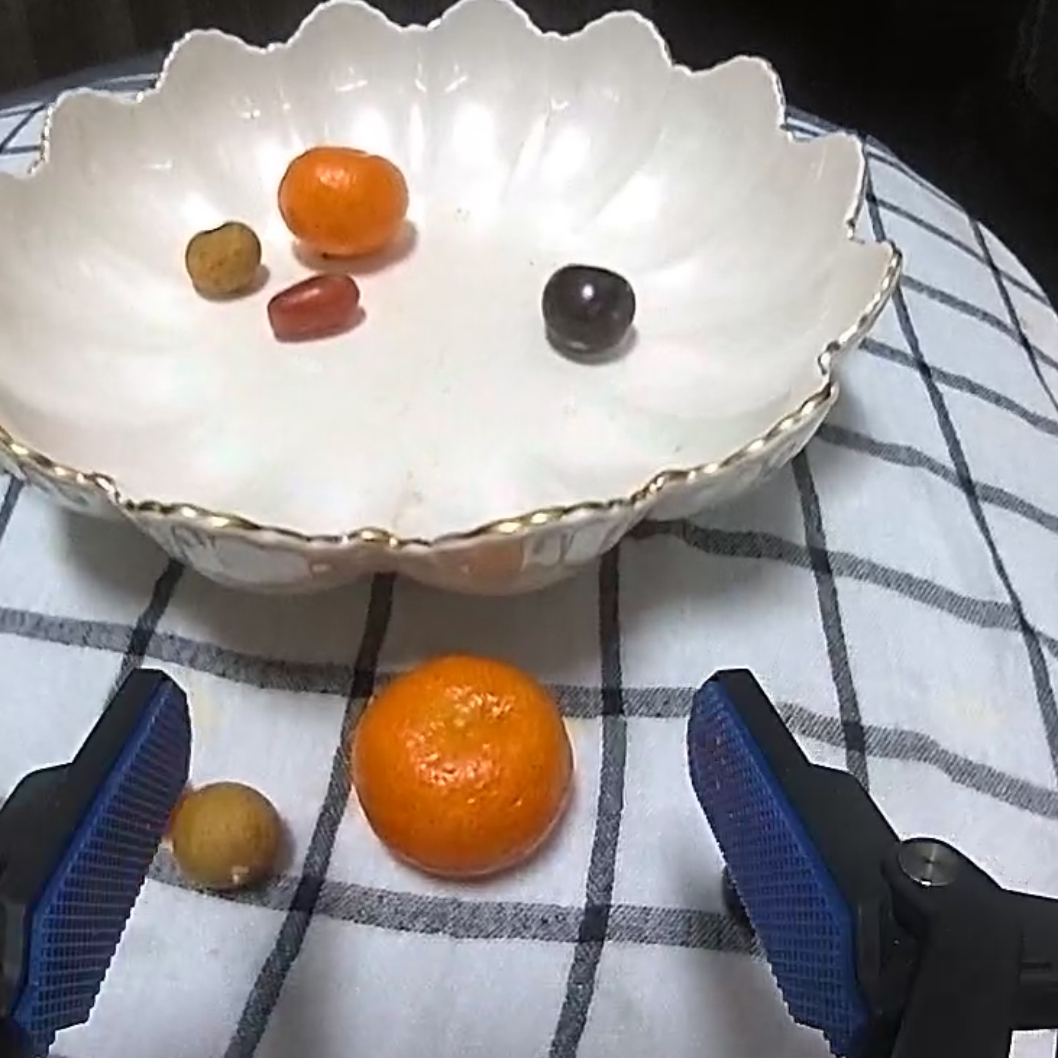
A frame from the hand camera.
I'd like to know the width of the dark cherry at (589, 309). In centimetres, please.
I'd estimate 2.8 cm.
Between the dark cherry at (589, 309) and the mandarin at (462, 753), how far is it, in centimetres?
The distance is about 15.0 cm.
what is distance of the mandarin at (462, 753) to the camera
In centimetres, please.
Approximately 16.1 cm.
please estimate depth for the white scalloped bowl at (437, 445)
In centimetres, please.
Its depth is about 25.4 cm.
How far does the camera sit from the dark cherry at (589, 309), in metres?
Maybe 0.266 m.
